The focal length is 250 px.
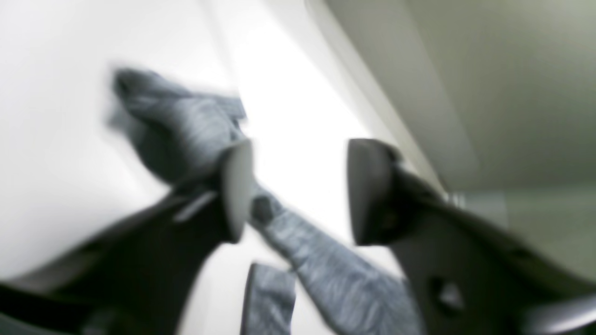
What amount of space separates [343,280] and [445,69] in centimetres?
38.1

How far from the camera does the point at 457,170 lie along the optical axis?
0.617 m

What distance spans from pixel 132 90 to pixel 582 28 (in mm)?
542

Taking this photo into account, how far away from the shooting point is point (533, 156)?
0.526m

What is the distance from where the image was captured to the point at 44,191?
0.148 metres

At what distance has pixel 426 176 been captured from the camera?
1.909 ft

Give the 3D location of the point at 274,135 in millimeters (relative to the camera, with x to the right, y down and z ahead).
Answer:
(-32, -39, 284)

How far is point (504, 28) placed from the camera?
0.357m

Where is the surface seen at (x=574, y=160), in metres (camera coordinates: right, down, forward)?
(0.555, -0.020, 0.506)

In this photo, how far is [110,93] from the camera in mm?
181

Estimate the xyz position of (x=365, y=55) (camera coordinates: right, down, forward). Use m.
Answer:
(0.109, -0.202, 0.443)

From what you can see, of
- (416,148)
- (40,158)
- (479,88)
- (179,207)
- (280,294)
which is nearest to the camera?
(179,207)

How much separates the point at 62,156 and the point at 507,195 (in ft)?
2.992

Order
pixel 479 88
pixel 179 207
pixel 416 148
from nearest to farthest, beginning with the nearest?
pixel 179 207 → pixel 479 88 → pixel 416 148

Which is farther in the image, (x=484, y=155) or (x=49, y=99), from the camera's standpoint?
(x=484, y=155)

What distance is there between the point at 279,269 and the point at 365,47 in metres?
0.383

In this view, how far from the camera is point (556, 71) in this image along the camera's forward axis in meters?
0.385

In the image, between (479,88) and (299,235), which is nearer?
(299,235)

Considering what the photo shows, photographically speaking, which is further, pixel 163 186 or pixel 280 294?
pixel 280 294

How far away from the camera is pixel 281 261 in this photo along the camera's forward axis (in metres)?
0.253

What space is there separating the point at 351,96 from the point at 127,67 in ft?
1.033

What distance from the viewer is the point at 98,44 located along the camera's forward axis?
0.596 feet

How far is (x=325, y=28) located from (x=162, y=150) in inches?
13.09
